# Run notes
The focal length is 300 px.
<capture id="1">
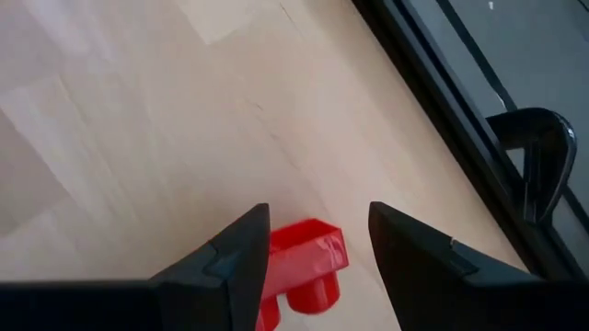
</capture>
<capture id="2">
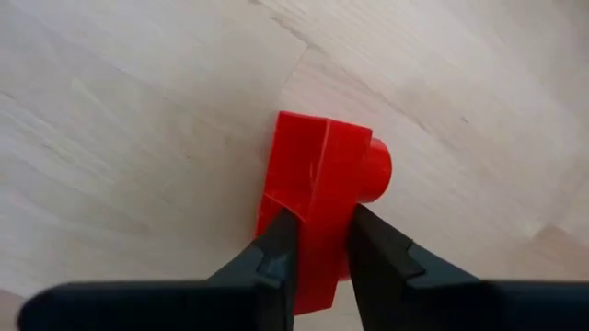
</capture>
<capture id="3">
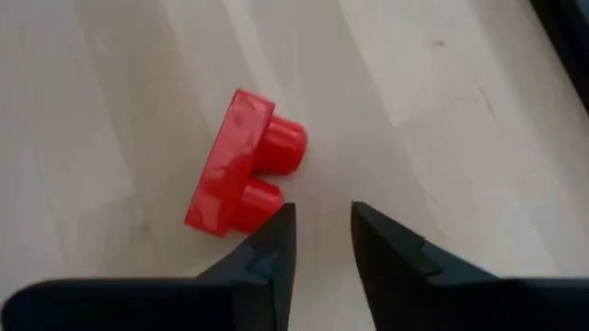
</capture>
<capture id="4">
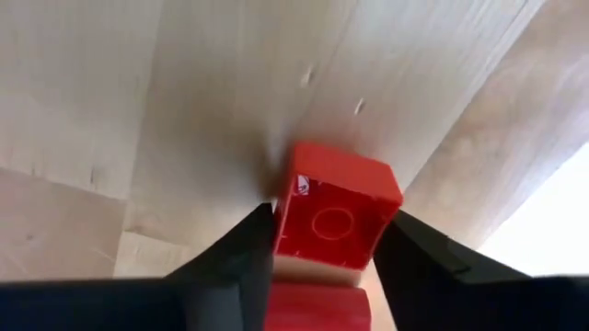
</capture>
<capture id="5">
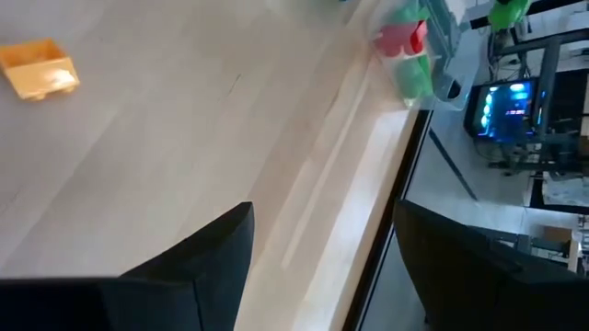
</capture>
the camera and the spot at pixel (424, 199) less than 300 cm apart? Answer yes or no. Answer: Yes.
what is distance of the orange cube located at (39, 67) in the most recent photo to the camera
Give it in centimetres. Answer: 17.3
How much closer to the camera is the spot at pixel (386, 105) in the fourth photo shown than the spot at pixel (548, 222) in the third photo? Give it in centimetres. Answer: 5.8
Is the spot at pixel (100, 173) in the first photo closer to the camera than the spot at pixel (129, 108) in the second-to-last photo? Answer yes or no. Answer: No.
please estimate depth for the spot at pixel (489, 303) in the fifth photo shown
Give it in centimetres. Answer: 6.2
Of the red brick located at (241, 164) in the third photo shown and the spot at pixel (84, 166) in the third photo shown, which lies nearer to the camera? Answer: red brick located at (241, 164) in the third photo shown
